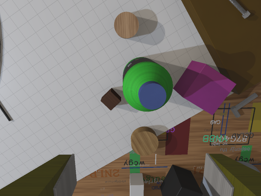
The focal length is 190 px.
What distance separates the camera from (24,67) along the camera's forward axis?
326 millimetres

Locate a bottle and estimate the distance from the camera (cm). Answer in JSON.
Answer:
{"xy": [146, 84], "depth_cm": 20.3}

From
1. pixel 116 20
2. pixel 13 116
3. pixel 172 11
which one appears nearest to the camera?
pixel 116 20

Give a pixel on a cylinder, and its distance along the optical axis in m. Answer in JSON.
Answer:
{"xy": [126, 25], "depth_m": 0.291}

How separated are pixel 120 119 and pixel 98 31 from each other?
164mm

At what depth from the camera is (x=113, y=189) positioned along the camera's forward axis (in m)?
0.406

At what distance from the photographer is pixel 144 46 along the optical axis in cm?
32.4

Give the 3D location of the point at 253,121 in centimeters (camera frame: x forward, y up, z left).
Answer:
(37.3, -4.7, -24.5)

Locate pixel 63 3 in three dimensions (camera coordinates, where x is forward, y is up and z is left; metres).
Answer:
(0.300, 0.152, 0.107)

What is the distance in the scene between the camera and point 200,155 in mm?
390

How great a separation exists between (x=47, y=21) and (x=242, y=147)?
1.448 feet

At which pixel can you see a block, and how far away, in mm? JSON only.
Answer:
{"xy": [111, 99], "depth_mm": 322}

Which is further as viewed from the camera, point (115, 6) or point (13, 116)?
point (13, 116)

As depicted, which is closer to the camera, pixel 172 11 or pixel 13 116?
pixel 172 11

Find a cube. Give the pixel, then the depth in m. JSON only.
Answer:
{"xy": [203, 86], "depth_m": 0.286}

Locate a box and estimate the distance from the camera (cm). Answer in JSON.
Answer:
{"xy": [244, 39], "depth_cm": 29.7}

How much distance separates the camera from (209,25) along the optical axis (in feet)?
0.949

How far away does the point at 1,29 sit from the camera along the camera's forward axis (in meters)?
0.308

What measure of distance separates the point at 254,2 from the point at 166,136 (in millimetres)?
265

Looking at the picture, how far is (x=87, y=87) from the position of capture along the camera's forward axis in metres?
0.340

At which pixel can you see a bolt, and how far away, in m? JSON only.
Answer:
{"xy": [240, 9], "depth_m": 0.278}

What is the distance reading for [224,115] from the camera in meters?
0.367

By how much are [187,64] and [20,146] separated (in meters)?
0.358
